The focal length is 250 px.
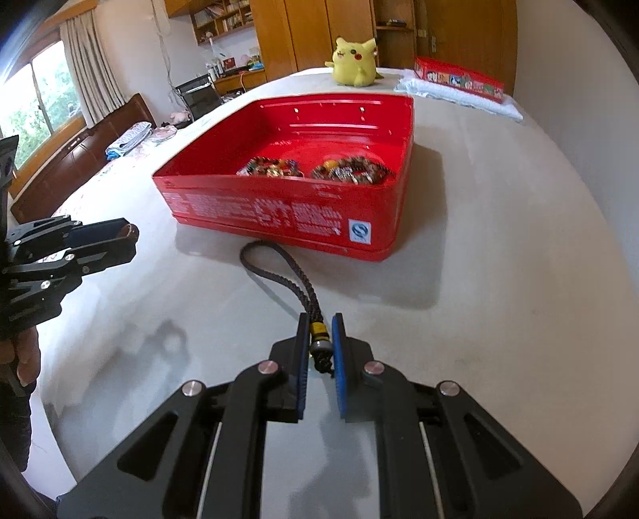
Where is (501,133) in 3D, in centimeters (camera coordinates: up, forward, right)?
(24.6, 32.5, 34.5)

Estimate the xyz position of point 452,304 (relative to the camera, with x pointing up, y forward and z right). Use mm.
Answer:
(-29, 150, 90)

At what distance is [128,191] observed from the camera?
0.355m

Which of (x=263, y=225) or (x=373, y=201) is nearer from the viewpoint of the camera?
(x=373, y=201)

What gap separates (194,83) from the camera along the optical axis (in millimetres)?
1606

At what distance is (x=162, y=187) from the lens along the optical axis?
0.671 feet

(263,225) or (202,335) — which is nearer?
(202,335)

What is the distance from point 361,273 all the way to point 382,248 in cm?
2.4

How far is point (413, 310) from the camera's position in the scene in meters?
0.152

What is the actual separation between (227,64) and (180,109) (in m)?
0.885

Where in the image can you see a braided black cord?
[291,275]

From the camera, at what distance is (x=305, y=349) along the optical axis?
92mm

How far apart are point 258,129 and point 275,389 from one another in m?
0.383

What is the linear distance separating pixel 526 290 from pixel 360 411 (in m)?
0.170

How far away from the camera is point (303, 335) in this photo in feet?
0.328

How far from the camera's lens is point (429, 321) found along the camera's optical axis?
0.477 feet

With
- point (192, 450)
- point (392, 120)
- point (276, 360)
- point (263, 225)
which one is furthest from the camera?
point (392, 120)

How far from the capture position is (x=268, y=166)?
0.272 m
